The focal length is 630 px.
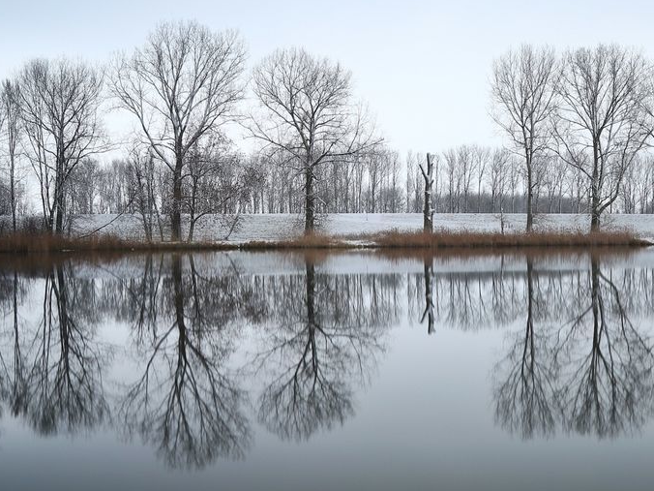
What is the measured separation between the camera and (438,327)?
799cm

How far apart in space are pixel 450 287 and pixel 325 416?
28.1 feet

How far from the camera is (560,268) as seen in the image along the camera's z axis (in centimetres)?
1652

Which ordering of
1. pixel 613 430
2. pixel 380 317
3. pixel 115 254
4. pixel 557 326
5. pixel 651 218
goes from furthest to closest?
pixel 651 218, pixel 115 254, pixel 380 317, pixel 557 326, pixel 613 430

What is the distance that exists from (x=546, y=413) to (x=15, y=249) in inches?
1097

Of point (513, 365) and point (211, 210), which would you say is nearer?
point (513, 365)

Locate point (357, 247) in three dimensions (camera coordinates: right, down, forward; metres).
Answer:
(1.44, 0.10, 28.11)

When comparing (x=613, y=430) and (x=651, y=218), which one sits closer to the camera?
(x=613, y=430)

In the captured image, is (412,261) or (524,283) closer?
(524,283)

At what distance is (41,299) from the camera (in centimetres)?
1176

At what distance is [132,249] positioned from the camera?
29.2 m

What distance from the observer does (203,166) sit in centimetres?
3155

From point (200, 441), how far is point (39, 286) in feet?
37.2

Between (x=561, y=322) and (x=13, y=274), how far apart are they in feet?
47.4

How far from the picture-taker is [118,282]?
14.8 metres

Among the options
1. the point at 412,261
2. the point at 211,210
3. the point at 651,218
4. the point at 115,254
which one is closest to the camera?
the point at 412,261

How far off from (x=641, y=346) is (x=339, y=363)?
317cm

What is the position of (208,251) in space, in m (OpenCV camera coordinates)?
(-5.07, 0.29, 28.75)

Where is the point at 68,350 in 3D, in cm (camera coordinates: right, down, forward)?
(-275, 114, 725)

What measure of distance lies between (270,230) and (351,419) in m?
34.8

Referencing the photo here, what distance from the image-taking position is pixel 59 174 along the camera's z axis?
33993 mm

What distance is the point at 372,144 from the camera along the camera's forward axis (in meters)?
31.8

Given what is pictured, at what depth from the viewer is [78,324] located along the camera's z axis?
8870mm
